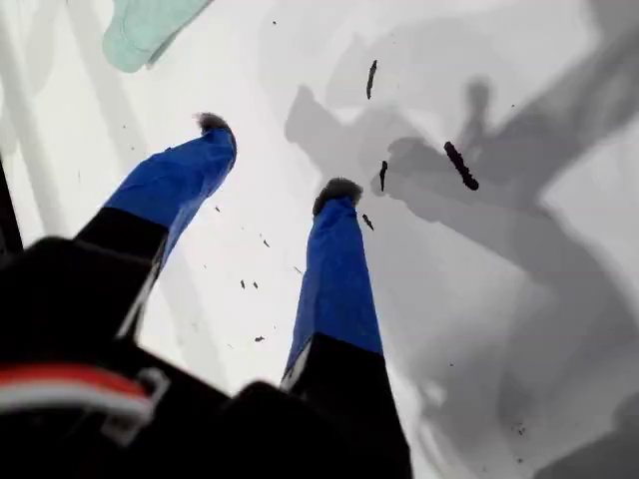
Query: Assess if pixel (133, 64) is at a larger distance from the camera than pixel (485, 141).
A: Yes
B: No
Result: A
Query: What's the depth to pixel (537, 449)?
A: 6.3 in
B: 3.2 in
Result: A
Query: Would you say pixel (482, 351) or pixel (569, 226) is farther from the camera?
A: pixel (482, 351)
B: pixel (569, 226)
Result: A
Query: How much deeper does pixel (67, 209) sit in the image than pixel (481, 430)?
A: 20.5 in
B: 6.2 in
C: 11.3 in
D: 3.4 in
Result: B
Query: Please estimate how far pixel (569, 226) lies from pixel (482, 351).
A: 3.1 in
B: 0.9 in
C: 1.3 in
D: 2.0 in
Result: D
Query: Can you estimate how far pixel (537, 449) is from pixel (67, 209)?
A: 23.6 in
B: 12.1 in
C: 90.7 in
D: 46.3 in
Result: B
